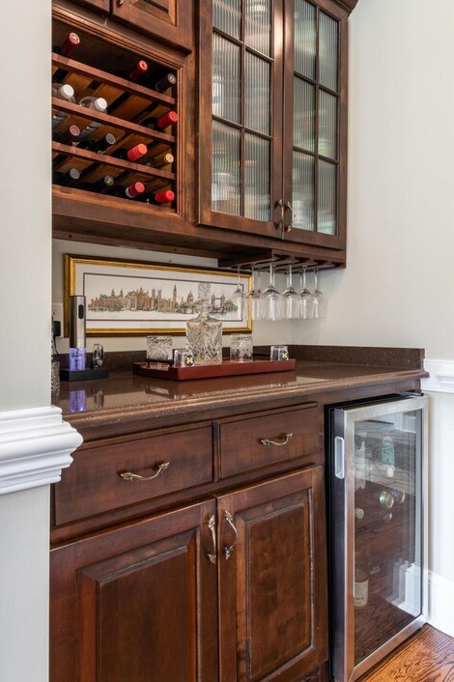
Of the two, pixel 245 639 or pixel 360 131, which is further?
pixel 360 131

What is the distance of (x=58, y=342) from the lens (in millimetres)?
1585

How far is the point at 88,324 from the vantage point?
166cm

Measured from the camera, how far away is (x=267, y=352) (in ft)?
7.61

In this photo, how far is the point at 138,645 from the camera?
104 cm

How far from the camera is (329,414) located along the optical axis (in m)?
1.52

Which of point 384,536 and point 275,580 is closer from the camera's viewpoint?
point 275,580

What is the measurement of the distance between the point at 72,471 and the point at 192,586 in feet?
1.45

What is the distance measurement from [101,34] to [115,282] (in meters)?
0.76

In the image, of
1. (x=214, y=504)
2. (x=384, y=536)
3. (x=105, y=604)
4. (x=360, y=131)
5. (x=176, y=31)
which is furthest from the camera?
(x=360, y=131)

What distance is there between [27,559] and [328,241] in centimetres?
167

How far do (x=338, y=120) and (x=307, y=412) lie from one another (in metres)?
1.35

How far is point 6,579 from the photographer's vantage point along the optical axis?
768 millimetres

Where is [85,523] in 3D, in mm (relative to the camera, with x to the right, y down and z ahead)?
(-276, 352, 954)

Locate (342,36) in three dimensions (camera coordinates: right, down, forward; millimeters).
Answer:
(493, -1309, 2077)

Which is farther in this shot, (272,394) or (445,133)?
(445,133)

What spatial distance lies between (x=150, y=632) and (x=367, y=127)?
199 cm

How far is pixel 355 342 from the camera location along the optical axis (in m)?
2.18

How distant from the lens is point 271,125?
178 cm

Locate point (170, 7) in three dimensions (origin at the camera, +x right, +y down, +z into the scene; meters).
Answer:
(-0.17, -1.00, 1.41)

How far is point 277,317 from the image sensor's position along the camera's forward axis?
6.82 feet

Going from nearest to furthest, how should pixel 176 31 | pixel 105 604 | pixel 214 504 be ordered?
pixel 105 604, pixel 214 504, pixel 176 31

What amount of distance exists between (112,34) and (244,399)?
1.06 metres
